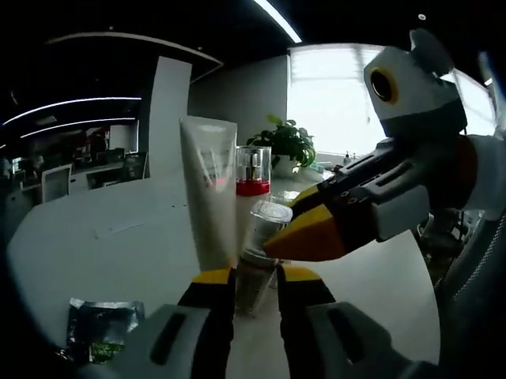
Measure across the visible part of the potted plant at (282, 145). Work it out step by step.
Physical size ≈ 30.3 cm
Opposite edges: (265, 130), (305, 166)
Apparent size = √((305 − 265)² + (166 − 130)²) = 54 px
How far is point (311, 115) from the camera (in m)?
2.16
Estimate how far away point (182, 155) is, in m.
0.10
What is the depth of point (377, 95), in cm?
8.4
